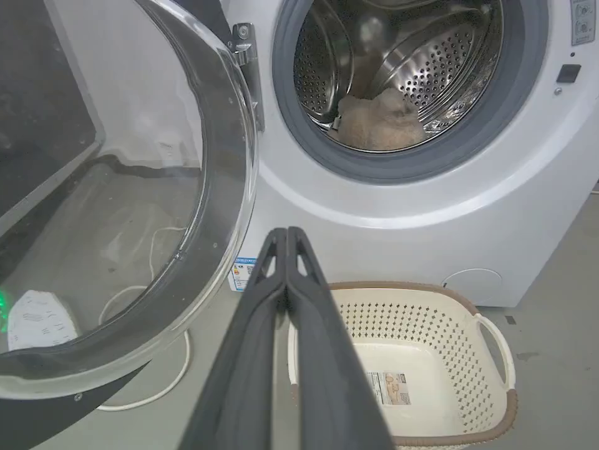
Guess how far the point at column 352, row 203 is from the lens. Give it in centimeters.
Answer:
I'd estimate 52.9 cm.
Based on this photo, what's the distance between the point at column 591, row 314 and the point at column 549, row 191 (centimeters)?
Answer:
Close to 40.5 cm.
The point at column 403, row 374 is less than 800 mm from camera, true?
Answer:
Yep.
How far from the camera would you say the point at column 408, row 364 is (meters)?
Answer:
The camera is 0.584 m from the point at column 408, row 364.
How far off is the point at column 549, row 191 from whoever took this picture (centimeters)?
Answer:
Maybe 45.7 cm.
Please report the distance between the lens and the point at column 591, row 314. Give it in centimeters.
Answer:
I'd say 65.2 cm.
